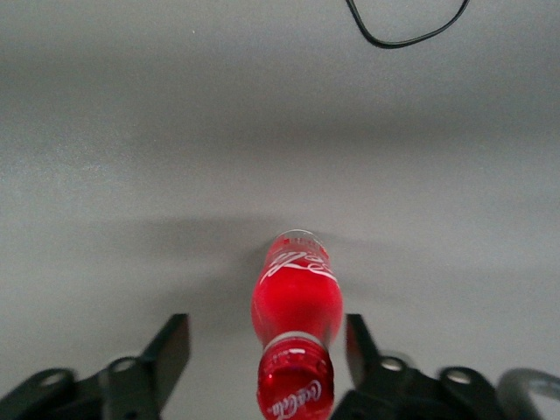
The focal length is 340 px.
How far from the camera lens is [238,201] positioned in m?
0.287

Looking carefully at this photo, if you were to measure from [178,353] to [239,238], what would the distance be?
16.2cm

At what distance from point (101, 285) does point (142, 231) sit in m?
0.063

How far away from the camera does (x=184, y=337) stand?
0.458ft

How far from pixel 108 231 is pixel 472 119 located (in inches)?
12.71

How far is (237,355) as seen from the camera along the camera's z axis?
0.983 ft

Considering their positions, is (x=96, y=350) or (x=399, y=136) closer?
(x=399, y=136)

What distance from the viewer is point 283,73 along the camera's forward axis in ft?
0.906

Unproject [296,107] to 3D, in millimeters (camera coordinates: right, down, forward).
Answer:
(10, -85, 279)

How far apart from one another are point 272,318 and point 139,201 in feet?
0.627

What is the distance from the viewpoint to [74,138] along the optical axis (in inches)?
11.20

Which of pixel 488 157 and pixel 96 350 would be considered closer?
pixel 488 157

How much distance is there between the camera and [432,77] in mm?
274

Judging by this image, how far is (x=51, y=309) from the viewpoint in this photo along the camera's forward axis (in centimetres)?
29.9

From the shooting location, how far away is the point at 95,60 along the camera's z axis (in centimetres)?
27.8

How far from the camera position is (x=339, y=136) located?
0.280 metres

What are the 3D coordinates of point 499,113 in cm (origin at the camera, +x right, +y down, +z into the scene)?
(17.8, -8.0, 27.6)

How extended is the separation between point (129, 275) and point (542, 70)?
15.22 inches

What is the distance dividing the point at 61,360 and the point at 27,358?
0.103ft

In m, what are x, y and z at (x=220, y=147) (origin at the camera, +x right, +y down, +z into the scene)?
(-0.054, -0.053, 0.283)
